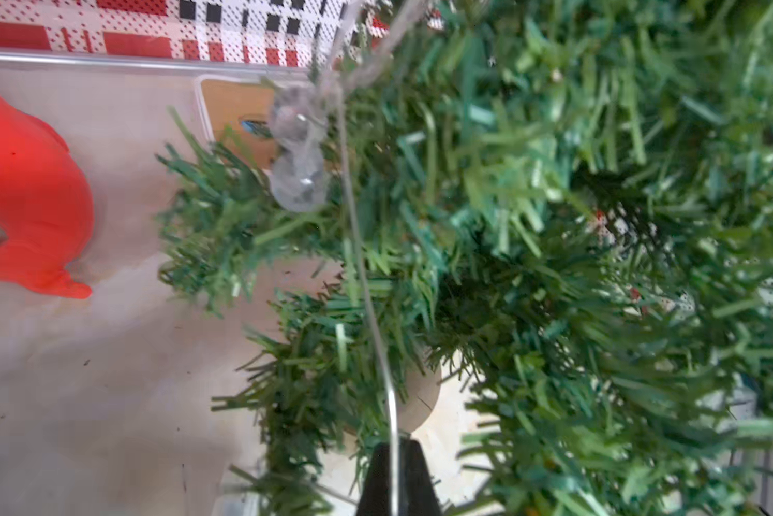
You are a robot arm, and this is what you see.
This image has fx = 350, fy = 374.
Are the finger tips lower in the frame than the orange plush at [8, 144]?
Yes.

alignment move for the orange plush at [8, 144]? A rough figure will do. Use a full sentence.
Lining up the fingers on the orange plush at [8, 144] means moving them 240 mm left and 52 mm up.

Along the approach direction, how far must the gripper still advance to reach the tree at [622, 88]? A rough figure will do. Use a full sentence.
The forward distance from the fingertips along the gripper's axis to the tree at [622, 88] is 26 mm.

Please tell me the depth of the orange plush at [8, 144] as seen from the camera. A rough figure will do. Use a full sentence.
The estimated depth of the orange plush at [8, 144] from the camera is 216 mm.

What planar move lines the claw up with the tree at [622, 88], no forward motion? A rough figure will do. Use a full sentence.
In the wrist camera view, aligning the jaws with the tree at [622, 88] takes a move of 52 mm right and 85 mm up.

